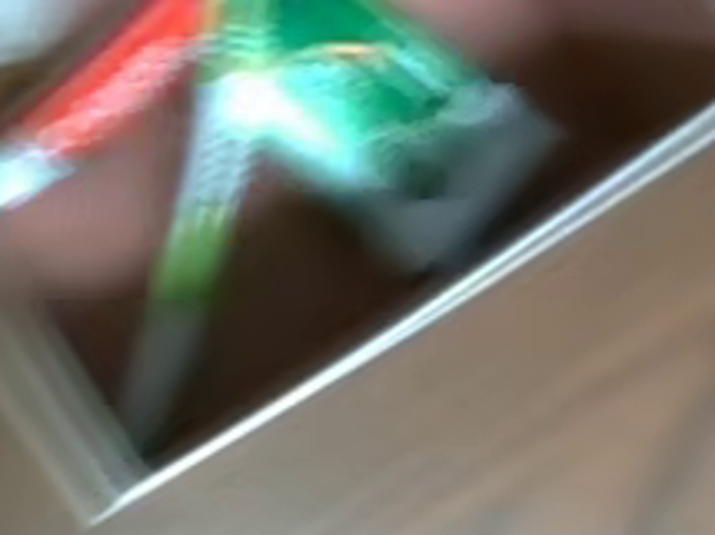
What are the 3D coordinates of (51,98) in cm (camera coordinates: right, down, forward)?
(-8.8, -4.9, 29.9)

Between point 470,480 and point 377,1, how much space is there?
14.3 centimetres

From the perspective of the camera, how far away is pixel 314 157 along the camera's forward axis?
0.306 meters

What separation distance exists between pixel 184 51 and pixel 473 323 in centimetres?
12.0

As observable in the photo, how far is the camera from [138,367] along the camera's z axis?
303mm

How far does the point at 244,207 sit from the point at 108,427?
7.7 cm

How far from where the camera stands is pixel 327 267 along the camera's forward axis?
330 millimetres

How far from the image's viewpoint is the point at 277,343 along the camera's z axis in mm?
324

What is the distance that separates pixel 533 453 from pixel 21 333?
0.157 meters

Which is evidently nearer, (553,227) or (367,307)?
(553,227)

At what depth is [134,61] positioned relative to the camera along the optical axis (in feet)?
1.005

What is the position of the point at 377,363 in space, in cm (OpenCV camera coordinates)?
(0.4, 2.9, 33.2)

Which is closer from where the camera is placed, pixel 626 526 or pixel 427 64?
pixel 427 64

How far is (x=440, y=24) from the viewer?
0.347 metres

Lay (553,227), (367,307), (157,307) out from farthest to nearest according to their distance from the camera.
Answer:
(367,307)
(157,307)
(553,227)

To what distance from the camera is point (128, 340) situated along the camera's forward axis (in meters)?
0.315

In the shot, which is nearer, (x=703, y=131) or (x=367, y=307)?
(x=703, y=131)

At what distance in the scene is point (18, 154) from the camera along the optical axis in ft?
0.966

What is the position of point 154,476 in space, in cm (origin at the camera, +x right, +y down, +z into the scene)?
(-4.3, 4.4, 22.5)

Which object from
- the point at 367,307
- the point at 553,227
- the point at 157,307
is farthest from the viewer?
the point at 367,307

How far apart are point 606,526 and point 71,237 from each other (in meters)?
0.182

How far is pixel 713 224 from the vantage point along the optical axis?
0.361 m
